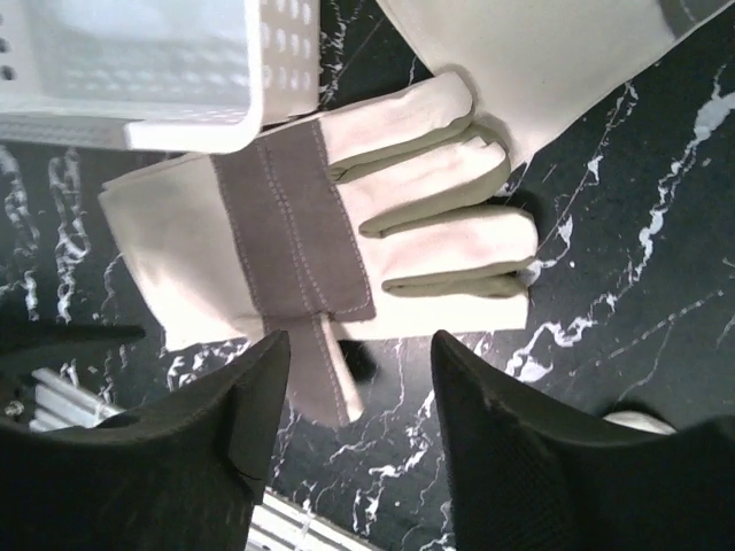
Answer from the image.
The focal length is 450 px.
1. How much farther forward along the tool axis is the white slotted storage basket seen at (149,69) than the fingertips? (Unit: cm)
18.3 centimeters
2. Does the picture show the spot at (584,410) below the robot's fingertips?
yes
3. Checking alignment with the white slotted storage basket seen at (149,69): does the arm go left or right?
left
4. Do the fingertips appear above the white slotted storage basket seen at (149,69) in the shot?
no
